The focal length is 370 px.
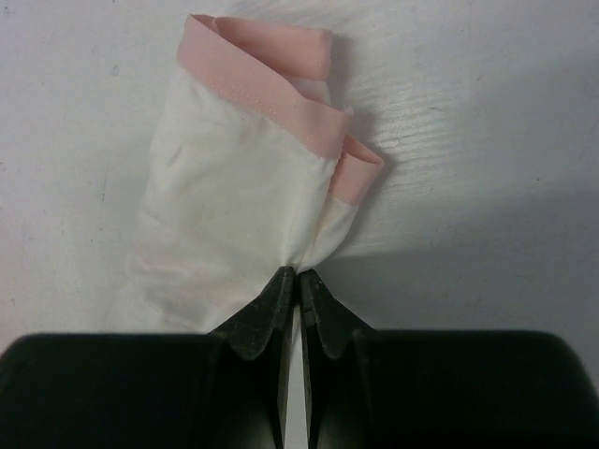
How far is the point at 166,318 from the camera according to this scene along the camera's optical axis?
187mm

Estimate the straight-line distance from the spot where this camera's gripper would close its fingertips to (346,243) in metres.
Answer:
0.025

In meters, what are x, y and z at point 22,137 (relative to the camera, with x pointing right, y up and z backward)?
(-0.163, 0.051, -0.216)

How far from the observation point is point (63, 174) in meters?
0.207

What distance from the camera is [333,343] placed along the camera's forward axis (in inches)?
2.86

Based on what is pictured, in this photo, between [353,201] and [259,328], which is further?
[353,201]

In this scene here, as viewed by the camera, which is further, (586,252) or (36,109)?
(36,109)

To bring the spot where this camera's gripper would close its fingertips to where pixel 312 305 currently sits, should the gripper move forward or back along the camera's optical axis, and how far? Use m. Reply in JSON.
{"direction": "back", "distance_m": 0.050}

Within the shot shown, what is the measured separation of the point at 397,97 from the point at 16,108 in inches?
8.59

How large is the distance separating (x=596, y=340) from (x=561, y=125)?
0.225 ft

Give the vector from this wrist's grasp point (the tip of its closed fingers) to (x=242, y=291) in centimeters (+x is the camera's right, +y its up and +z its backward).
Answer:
(-2.1, -1.1, -1.0)

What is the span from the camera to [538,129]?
0.111 m

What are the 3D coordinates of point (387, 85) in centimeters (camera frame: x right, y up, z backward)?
(3.1, 4.7, -12.6)

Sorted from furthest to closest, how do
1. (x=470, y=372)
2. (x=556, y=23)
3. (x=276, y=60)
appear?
(x=276, y=60), (x=556, y=23), (x=470, y=372)

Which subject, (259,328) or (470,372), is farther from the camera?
(259,328)

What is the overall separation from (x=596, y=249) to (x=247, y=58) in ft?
0.425

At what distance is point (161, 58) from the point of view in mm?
164

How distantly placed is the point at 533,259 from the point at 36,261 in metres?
0.272

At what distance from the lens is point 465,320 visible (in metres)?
0.131

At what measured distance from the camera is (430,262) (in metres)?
0.132

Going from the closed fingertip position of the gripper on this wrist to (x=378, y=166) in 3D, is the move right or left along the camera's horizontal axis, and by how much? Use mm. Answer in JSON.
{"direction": "right", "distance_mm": 31}

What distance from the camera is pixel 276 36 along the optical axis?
0.436 ft

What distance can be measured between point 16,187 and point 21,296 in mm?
77

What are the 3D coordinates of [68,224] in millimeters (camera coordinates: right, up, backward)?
(-134, 0, -214)

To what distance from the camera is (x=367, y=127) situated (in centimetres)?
13.2

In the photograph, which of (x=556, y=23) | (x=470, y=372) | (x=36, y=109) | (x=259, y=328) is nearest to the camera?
(x=470, y=372)

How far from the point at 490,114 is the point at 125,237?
177 millimetres
